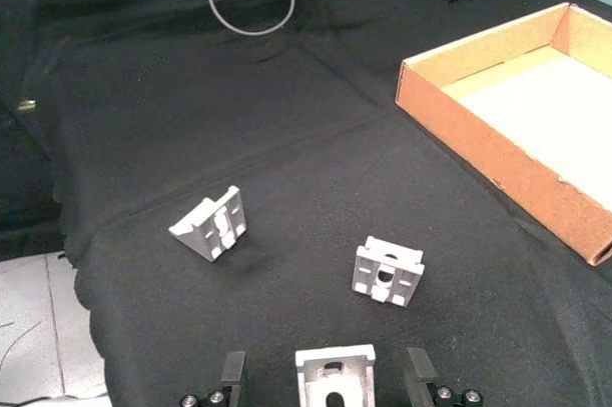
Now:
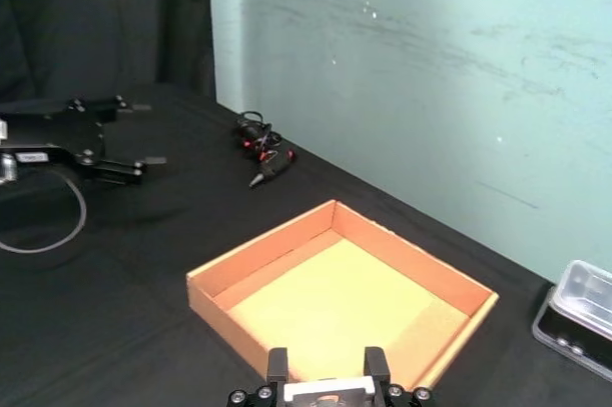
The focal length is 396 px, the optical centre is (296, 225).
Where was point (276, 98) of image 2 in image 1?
out of view
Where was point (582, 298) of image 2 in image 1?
out of view
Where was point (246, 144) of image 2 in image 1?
out of view
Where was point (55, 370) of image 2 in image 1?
[277, 139]
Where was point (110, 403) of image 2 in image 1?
[330, 169]
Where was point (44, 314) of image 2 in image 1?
[260, 96]
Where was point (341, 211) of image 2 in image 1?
[572, 18]
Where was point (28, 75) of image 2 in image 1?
out of view
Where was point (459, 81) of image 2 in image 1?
out of view
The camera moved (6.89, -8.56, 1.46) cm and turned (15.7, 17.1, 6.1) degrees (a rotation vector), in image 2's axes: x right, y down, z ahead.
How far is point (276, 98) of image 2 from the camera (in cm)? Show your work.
Same point in image 1: out of view, so can't triangulate
Depth ≈ 107.3 cm
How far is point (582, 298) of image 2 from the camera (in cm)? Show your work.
Same point in image 1: out of view, so can't triangulate
Depth ≈ 35.5 cm
